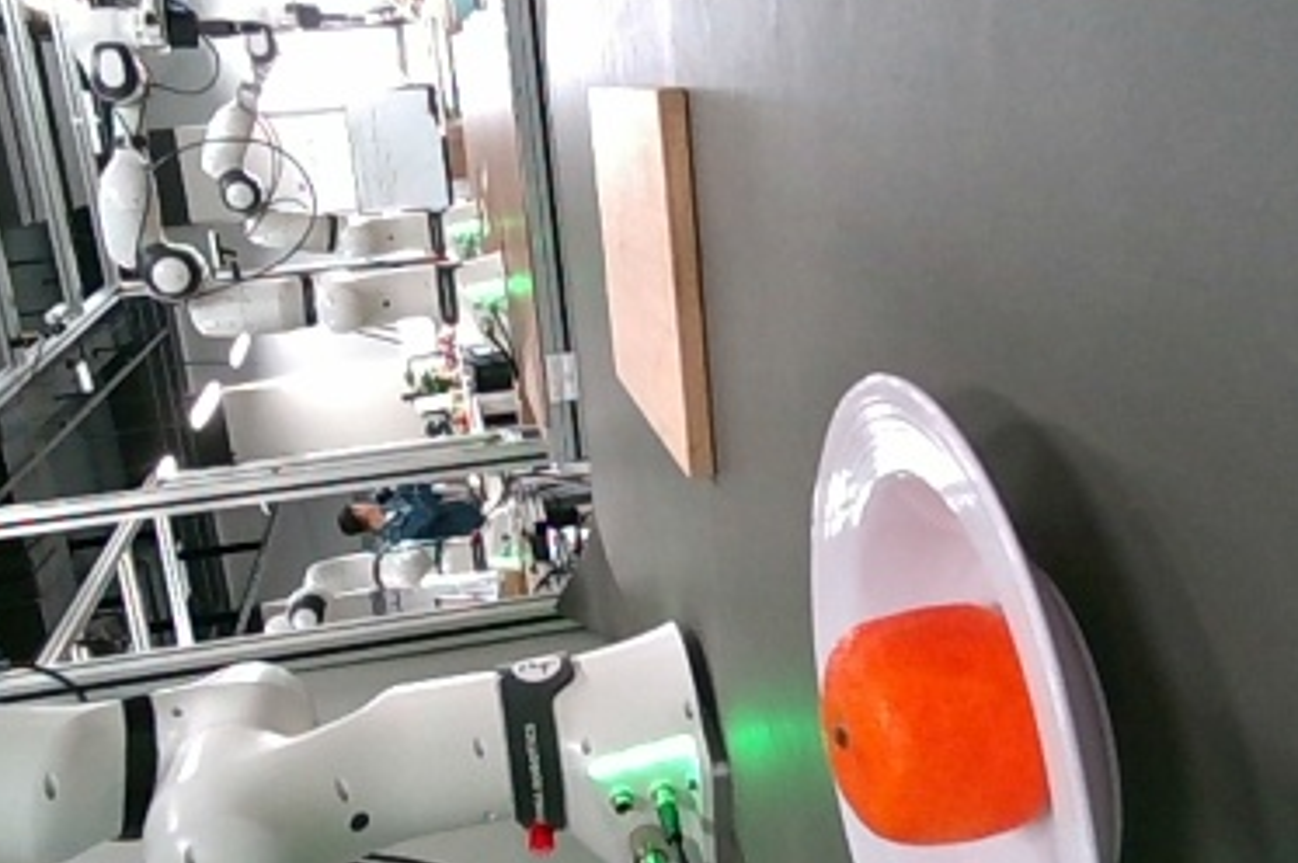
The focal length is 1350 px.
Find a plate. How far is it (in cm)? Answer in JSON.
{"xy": [906, 516], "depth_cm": 42.3}
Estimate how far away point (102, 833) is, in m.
0.92
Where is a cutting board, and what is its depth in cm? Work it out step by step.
Location: (645, 172)
Edge pixels: (637, 89), (664, 446)
Size in pixels = √((664 - 637)² + (446 - 89)²) = 358 px
True size ≈ 23.9 cm
Distance = focal length × true size / size in pixels = 1350 × 23.9 / 358 = 90.1 cm
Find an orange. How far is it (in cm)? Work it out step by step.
Location: (923, 701)
Edge pixels: (900, 613), (956, 839)
Size in pixels = √((956 - 900)² + (839 - 613)²) = 233 px
True size ≈ 6.3 cm
Distance = focal length × true size / size in pixels = 1350 × 6.3 / 233 = 36.5 cm
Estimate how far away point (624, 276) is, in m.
1.02
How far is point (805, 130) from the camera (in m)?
0.55
